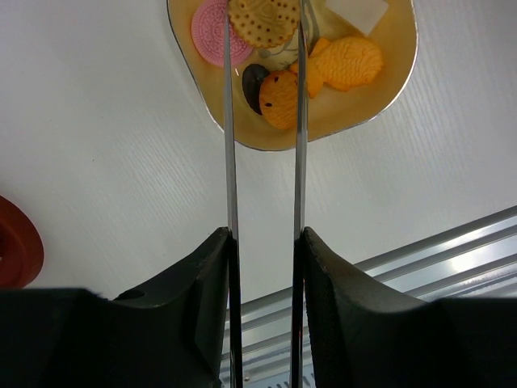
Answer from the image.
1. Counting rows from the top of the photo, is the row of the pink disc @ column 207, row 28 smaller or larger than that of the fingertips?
The row number is smaller for the pink disc @ column 207, row 28.
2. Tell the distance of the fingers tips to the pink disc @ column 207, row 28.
Around 14.8 cm to the pink disc @ column 207, row 28.
